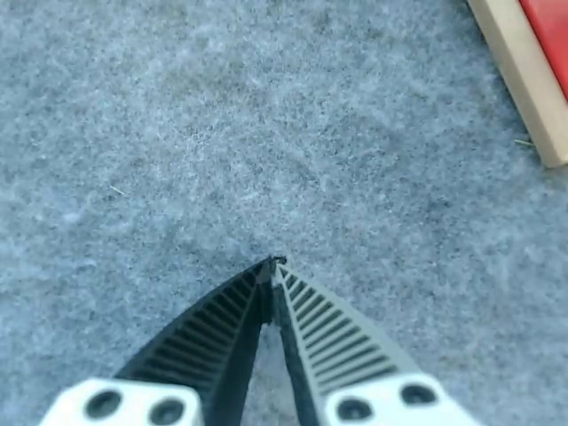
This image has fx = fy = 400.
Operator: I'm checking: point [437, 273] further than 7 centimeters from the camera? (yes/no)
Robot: yes
